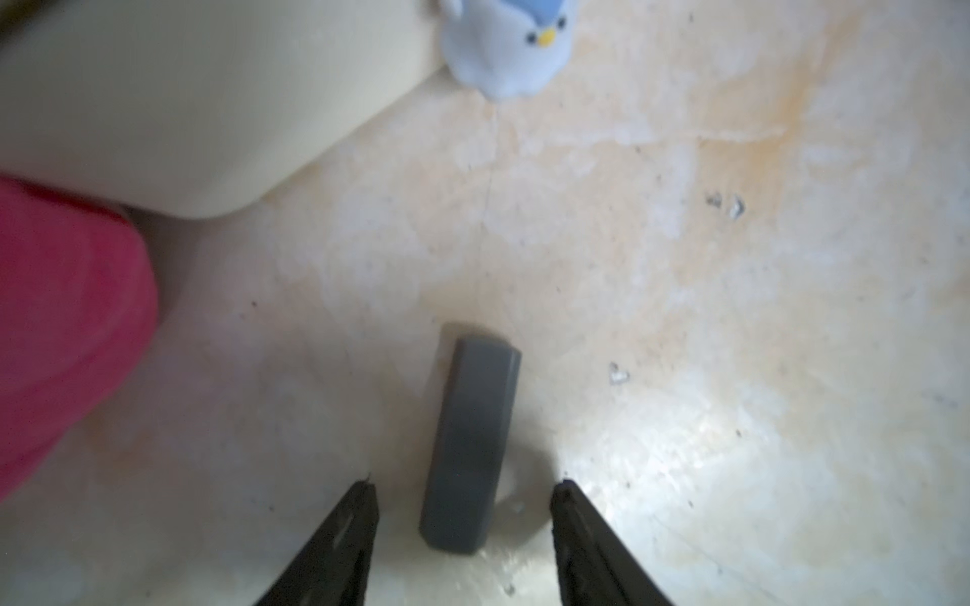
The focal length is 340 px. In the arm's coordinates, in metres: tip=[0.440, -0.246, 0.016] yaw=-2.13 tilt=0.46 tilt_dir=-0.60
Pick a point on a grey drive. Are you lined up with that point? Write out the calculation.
Grey drive: pixel (472, 446)
Where the gripper would land: (472, 495)
Offset right in the image ≈ 0.000 m
Offset up in the image ≈ 0.014 m
Image right, in the arm's axes = (cos(yaw), sin(yaw)) = (cos(-2.13), sin(-2.13)) = (-0.531, -0.848)
Image up, in the arm's axes = (-sin(yaw), cos(yaw)) = (0.848, -0.531)
Move = offset right · image right + offset up · image up = 0.000 · (-0.531, -0.848) + 0.014 · (0.848, -0.531) = (0.012, -0.007) m
Goal = tip + move = (0.440, -0.246) + (0.012, -0.007) = (0.452, -0.253) m
Length of the move = √(0.012² + (-0.007)²) = 0.014 m
Lined up (within 0.02 m)? 0.014 < 0.02, so yes
